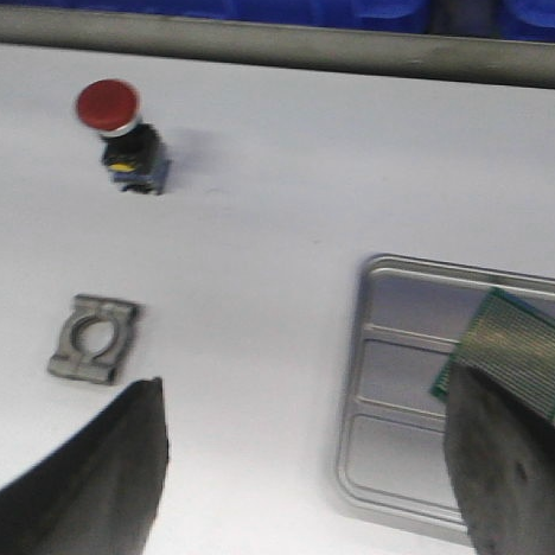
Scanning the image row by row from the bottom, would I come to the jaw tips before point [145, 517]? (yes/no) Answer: No.
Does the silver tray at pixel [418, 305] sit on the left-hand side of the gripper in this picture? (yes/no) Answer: No.
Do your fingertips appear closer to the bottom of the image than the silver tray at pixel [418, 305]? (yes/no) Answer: Yes.
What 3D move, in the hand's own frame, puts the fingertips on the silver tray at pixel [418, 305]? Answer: Right by 72 mm, down by 77 mm, forward by 215 mm.
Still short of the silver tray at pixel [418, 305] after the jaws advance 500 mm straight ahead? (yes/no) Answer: No.
